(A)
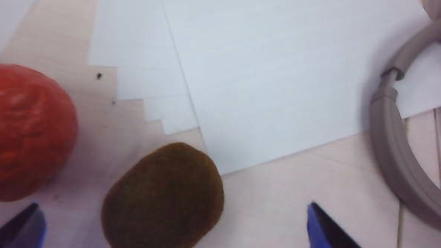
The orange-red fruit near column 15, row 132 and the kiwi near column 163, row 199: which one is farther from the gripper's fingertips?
orange-red fruit

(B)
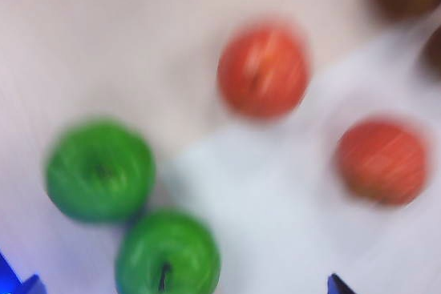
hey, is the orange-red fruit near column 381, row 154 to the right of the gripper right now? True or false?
True.

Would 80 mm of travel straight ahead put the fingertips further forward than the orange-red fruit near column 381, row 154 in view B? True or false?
False.

